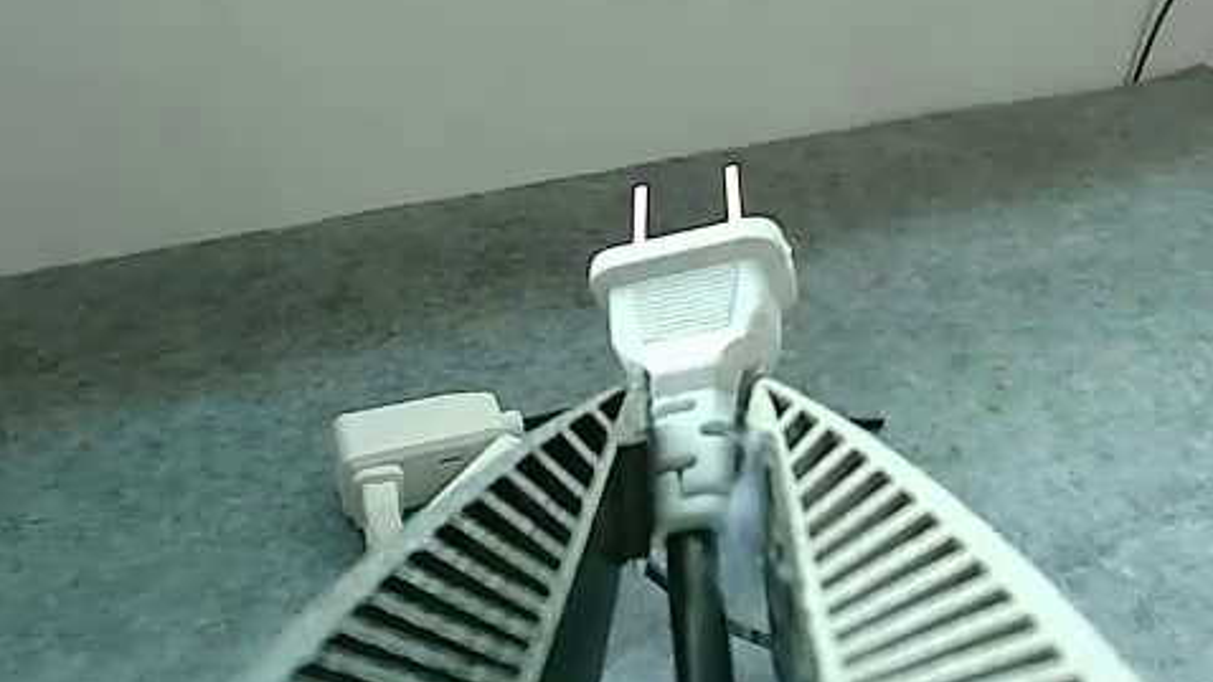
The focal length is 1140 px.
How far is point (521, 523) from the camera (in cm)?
10.5
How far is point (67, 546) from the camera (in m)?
0.323
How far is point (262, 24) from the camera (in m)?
0.456
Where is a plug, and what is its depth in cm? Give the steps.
Location: (404, 450)
Endpoints: (340, 496), (473, 394)
Apparent size = √((473 - 340)² + (496 - 394)²) = 168 px
Actual size ≈ 4.7 cm
Depth = focal length × actual size / apparent size = 1140 × 4.7 / 168 = 31.9 cm
